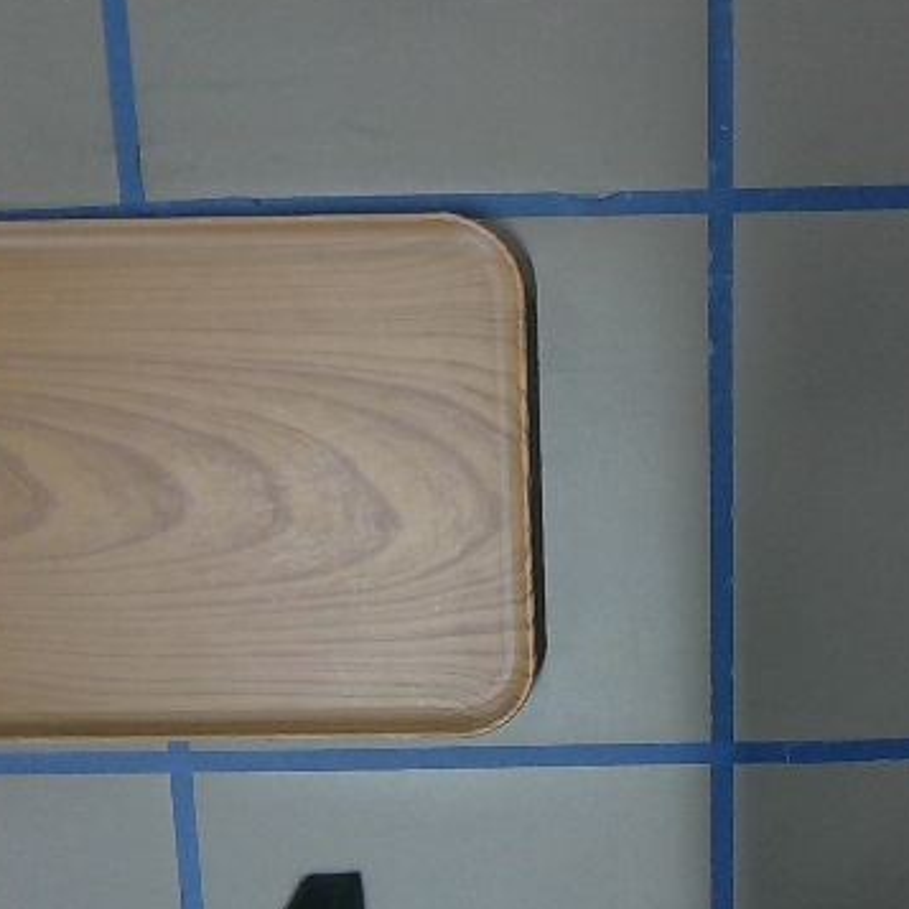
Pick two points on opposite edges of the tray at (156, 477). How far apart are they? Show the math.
Actual span ≈ 22.3 cm
Edges: (167, 223), (174, 734)
Span in the image = √((174 − 167)² + (734 − 223)²) = 511 px
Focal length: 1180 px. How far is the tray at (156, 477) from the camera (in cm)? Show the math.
Depth = focal length × actual span / span in the image = 1180 × 22.3 / 511 = 51.5 cm
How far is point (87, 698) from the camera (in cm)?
52.3
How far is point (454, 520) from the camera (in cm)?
50.9
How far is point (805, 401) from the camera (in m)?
0.501
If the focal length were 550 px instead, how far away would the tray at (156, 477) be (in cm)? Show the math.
Depth = focal length × actual span / span in the image = 550 × 22.3 / 511 = 24.0 cm
